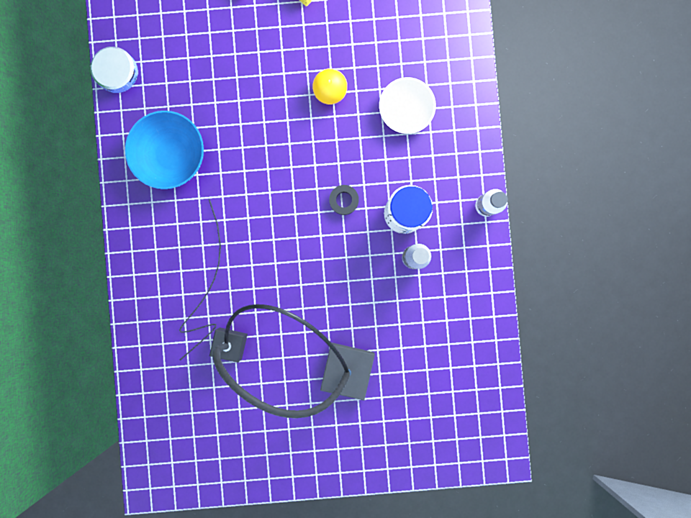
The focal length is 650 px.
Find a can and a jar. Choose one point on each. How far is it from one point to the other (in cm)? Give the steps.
Can: at (114, 70), depth ≈ 127.8 cm
Jar: at (408, 209), depth ≈ 116.3 cm
Difference across the image ≈ 63.7 cm
Depth difference = 127.8 - 116.3 = 11.5 cm
Straight-line distance = √(difference across the image² + depth difference²) = √(63.7² + 11.5²) = 64.7 cm
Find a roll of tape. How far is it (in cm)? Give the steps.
Position in the image: (350, 193)
Edge pixels: (329, 200), (358, 200)
Span in pixels = 358 - 329 = 29 px
Physical span ≈ 5.9 cm
Depth = focal length × physical span / span in pixels = 650 × 5.9 / 29 = 132.2 cm
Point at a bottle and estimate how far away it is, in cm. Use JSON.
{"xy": [491, 203], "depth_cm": 120.1}
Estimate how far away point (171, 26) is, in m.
1.315
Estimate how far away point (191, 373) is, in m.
1.303
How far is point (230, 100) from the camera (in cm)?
131.2
